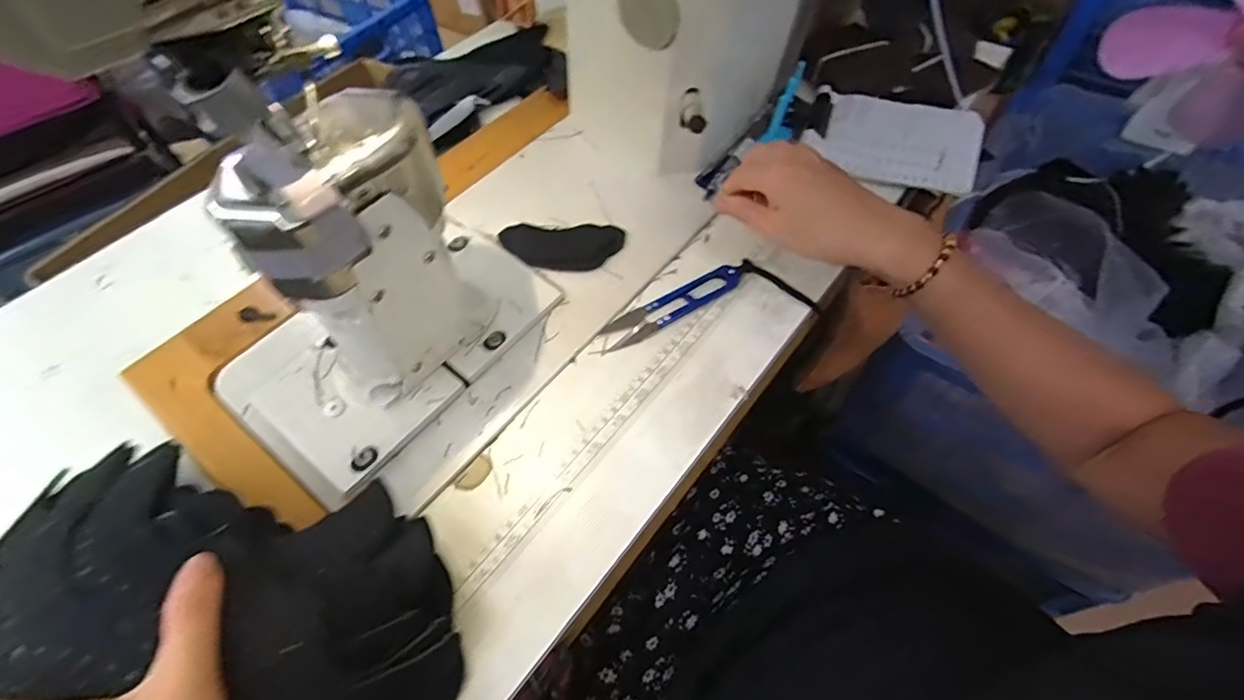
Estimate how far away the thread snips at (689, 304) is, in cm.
41.9
